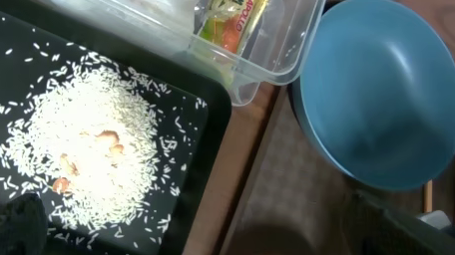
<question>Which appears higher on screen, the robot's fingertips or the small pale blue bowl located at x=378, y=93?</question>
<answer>The small pale blue bowl located at x=378, y=93.</answer>
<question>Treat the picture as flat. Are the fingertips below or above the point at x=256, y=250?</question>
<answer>Above.</answer>
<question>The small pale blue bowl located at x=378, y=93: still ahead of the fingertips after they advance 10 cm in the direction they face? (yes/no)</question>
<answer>Yes.</answer>
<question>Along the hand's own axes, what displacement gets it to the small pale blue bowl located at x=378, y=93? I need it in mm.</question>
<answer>222 mm right, 94 mm down, 273 mm forward.</answer>
